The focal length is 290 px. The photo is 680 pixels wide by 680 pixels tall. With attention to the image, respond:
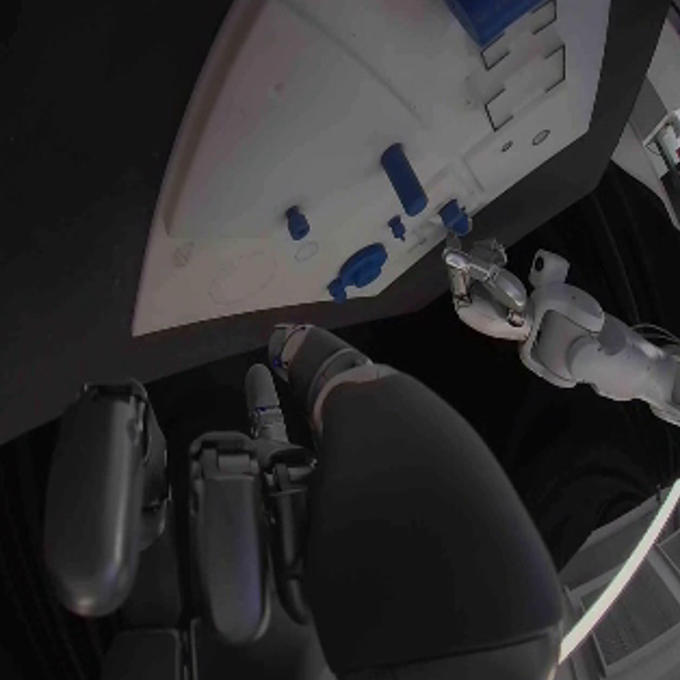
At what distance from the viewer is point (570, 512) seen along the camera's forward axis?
33.62 inches

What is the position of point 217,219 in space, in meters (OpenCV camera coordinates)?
(-0.065, -0.054, 0.148)

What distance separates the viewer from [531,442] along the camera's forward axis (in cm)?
88.5

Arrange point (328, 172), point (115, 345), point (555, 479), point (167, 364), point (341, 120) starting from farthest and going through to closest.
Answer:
point (555, 479), point (167, 364), point (115, 345), point (328, 172), point (341, 120)

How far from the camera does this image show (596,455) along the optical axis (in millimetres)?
847

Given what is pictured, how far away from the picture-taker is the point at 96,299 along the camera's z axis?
0.152 meters

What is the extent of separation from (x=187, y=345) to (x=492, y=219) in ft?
1.567

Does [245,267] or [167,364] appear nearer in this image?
[245,267]

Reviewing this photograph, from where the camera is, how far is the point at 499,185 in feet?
1.057

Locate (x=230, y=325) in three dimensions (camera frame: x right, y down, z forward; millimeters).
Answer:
(-119, -15, 307)

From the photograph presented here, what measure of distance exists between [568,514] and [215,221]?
134.5 cm

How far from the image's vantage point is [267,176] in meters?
0.145

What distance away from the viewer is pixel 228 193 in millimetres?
138

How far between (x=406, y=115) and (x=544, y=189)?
42.3 cm

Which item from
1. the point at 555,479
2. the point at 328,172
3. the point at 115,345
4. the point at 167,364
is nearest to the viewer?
the point at 328,172

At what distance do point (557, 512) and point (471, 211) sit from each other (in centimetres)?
107.0

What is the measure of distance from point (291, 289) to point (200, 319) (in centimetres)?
9.8

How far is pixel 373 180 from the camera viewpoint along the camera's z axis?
7.82 inches

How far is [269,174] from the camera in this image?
0.144 metres

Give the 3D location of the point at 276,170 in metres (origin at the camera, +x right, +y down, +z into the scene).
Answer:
(-0.033, -0.072, 0.144)

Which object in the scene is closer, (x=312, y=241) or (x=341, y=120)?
(x=341, y=120)

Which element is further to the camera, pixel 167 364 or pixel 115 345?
pixel 167 364

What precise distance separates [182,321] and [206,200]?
5.16 inches
